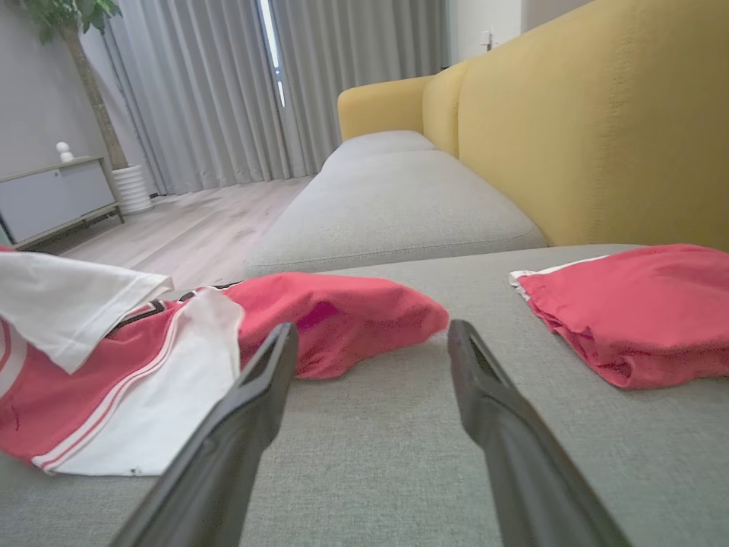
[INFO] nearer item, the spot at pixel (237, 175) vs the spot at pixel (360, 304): The spot at pixel (360, 304)
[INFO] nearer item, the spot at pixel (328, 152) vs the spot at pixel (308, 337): The spot at pixel (308, 337)
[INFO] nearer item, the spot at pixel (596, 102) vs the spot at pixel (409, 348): The spot at pixel (409, 348)
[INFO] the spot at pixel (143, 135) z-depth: 358 cm
